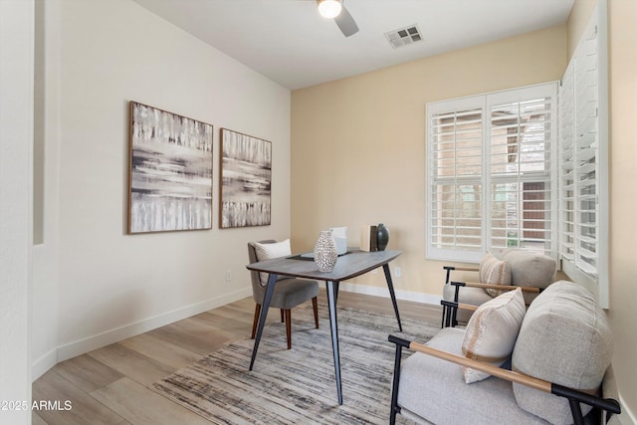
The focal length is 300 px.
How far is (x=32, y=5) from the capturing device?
2.63 feet

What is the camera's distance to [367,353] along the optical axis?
2439mm

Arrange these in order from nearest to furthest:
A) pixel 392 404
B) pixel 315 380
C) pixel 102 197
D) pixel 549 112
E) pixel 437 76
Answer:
pixel 392 404 → pixel 315 380 → pixel 102 197 → pixel 549 112 → pixel 437 76

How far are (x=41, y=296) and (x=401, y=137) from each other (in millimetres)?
3837

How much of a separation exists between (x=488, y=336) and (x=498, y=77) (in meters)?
3.22

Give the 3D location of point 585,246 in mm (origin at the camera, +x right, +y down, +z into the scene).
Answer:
(2028, 257, 2297)

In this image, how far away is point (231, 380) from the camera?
6.74ft

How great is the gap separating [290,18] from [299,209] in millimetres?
2572

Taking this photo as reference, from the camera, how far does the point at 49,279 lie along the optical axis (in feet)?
7.18

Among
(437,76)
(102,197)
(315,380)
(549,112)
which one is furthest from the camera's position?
(437,76)

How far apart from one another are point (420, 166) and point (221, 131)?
8.10ft

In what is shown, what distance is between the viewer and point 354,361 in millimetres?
2312

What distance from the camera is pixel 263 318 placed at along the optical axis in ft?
6.95

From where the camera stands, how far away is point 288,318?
250 centimetres

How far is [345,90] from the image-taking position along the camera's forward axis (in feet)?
14.3

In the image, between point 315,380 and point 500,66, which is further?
point 500,66

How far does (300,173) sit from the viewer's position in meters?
4.74

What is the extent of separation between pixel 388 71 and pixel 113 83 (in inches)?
123

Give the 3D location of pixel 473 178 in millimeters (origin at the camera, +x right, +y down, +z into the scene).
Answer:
(1776, -388, 3475)

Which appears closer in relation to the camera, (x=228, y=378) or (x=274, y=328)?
(x=228, y=378)

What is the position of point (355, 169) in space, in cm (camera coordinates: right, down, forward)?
(52, -60, 425)

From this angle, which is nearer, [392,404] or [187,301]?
[392,404]

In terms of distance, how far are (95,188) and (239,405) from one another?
204 cm
